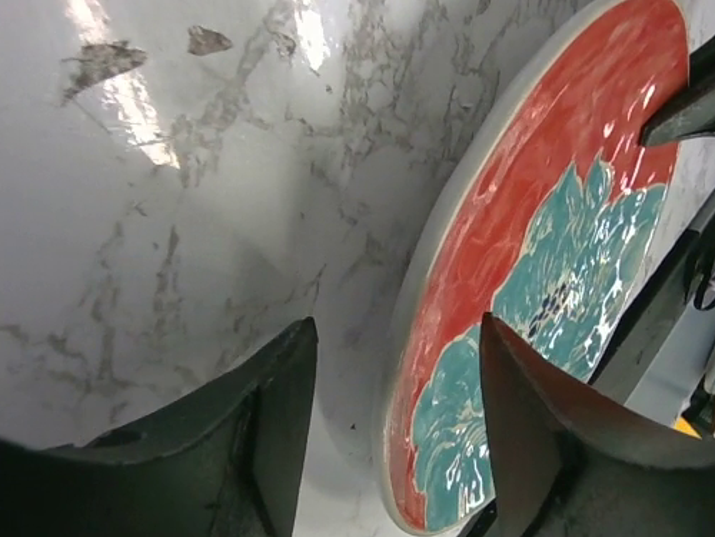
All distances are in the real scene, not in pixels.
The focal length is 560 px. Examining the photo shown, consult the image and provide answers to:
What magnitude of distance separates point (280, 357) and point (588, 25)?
0.120m

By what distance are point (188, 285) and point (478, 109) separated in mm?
109

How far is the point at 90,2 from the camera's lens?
92 millimetres

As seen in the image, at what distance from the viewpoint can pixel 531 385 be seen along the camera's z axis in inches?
3.63

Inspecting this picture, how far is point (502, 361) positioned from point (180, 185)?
0.241 ft

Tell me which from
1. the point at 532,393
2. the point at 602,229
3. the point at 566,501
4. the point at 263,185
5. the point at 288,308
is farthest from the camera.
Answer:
the point at 602,229

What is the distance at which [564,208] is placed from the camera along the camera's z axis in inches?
9.05

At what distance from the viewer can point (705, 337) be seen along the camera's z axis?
2.705 ft

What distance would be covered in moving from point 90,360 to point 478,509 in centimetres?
19.5

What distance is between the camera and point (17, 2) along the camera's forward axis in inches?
3.37

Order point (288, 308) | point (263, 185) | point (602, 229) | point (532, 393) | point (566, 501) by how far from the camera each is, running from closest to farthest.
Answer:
point (566, 501), point (532, 393), point (263, 185), point (288, 308), point (602, 229)

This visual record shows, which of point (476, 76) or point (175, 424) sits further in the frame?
point (476, 76)

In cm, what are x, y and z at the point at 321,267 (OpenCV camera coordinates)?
(-1.0, 0.0, 15.5)

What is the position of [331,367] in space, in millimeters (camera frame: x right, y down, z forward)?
(-8, 31, 176)

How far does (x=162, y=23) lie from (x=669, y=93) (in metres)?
0.215

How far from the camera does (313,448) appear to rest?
185 millimetres

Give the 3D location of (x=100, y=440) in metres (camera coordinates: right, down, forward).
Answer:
(-0.033, 0.022, 0.076)

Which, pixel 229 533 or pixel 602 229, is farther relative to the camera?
pixel 602 229

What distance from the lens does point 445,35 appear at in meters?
0.155

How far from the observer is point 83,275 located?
109mm

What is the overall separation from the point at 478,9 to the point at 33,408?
150mm

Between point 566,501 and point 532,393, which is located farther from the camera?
point 532,393

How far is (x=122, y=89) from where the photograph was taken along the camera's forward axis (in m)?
0.101
